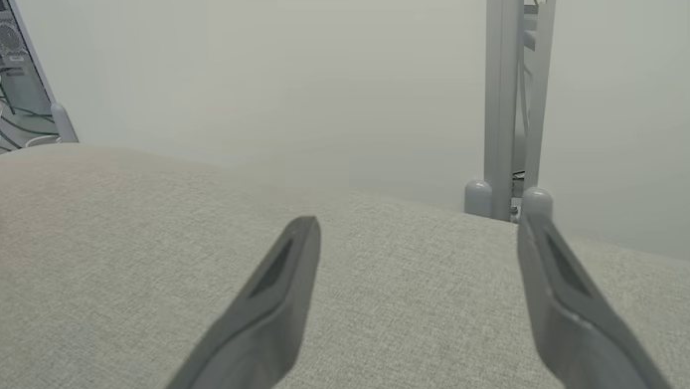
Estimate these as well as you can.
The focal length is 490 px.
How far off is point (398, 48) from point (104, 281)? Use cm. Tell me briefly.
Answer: Roughly 42.4 centimeters.
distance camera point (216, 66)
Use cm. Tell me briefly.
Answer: Its depth is about 79.9 centimeters.
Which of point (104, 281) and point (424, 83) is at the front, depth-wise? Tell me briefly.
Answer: It looks like point (104, 281) is nearer.
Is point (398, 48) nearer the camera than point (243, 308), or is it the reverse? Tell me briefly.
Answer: Point (243, 308), by the look of it.
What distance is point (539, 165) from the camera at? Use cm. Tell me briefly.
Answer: Depth: 58.8 centimeters.
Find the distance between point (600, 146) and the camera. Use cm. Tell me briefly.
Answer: Point (600, 146) sits about 53.1 centimeters away.
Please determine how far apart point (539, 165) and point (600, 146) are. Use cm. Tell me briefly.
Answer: 7.8 centimeters or so.
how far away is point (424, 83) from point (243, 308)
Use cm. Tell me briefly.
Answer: Around 56.3 centimeters, point to point.
